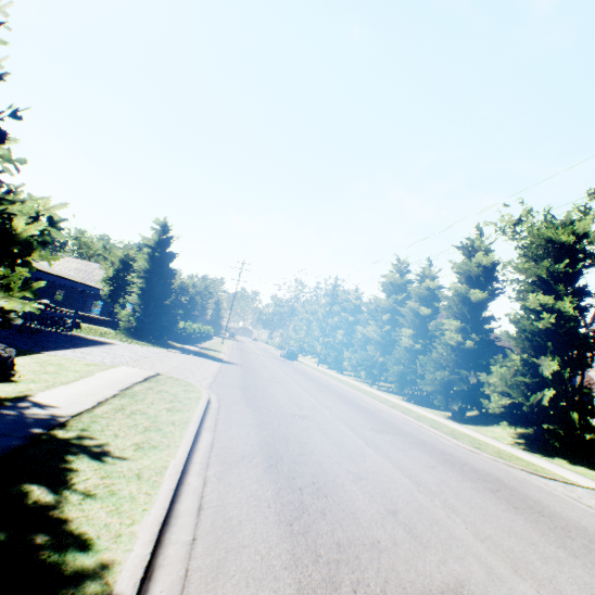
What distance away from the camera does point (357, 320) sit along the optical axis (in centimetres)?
4140

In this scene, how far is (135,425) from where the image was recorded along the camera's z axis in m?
6.73

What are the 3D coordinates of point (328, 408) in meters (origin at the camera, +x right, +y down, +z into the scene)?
(1.28, 4.43, 13.90)

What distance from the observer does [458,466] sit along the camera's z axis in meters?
9.07

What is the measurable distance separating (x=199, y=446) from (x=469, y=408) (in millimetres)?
21916

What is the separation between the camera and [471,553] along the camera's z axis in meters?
4.62

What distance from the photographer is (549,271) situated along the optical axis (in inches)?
584

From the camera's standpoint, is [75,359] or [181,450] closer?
[181,450]

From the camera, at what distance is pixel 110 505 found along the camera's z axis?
3.90 metres

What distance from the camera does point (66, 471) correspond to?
14.6 ft

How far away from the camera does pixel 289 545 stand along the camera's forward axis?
4002 millimetres

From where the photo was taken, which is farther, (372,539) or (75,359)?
(75,359)

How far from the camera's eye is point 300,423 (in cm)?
1021

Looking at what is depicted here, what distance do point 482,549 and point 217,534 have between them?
3.66m

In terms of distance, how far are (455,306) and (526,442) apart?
27.8ft

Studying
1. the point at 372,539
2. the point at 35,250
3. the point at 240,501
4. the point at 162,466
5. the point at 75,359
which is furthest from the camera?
the point at 75,359

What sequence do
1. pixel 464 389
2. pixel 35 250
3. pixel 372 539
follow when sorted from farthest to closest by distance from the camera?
pixel 464 389
pixel 35 250
pixel 372 539

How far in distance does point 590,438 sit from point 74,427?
19.5 metres

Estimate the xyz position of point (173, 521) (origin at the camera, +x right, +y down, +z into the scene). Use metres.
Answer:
(-1.38, 2.52, 4.05)

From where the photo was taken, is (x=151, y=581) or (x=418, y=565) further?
(x=418, y=565)

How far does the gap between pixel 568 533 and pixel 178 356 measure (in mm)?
18904

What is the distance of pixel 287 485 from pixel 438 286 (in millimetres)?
22858

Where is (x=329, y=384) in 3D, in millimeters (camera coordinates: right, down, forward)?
(2316, 6110, 24348)
